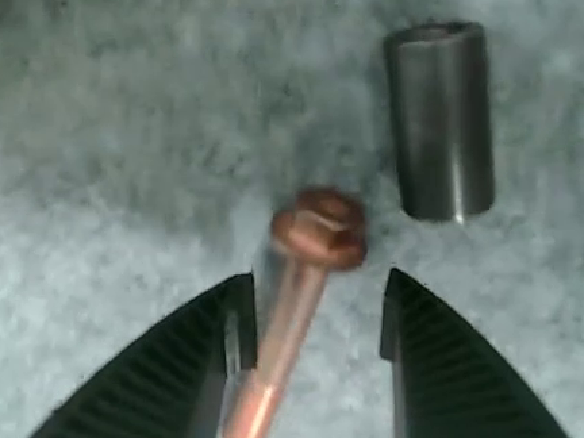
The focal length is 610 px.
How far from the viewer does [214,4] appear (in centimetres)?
11.7

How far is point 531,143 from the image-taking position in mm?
125

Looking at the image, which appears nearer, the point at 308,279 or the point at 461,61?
the point at 461,61

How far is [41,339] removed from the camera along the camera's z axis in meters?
0.152

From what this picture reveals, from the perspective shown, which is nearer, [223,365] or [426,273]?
[223,365]

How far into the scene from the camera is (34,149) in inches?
5.20

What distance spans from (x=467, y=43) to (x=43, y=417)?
13.9cm

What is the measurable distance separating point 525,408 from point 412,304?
0.108 ft

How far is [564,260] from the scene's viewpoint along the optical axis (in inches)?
5.32

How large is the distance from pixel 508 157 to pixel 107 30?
0.281 ft

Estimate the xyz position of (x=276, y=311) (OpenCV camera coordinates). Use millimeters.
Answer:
(-3, 20, 131)

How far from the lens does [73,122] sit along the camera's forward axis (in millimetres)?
129

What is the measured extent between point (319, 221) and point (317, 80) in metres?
0.029

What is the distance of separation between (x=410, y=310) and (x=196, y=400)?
4.5cm

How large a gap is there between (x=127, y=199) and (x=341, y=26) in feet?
0.195

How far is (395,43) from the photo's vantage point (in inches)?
4.17

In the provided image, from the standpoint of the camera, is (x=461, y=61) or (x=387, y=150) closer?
(x=461, y=61)

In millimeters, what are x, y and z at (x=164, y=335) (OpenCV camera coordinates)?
(-23, 21, 112)

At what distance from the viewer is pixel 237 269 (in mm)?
141

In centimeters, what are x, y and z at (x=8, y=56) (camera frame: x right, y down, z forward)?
(-5.8, -3.3, 12.4)

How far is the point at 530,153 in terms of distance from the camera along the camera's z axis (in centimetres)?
12.6
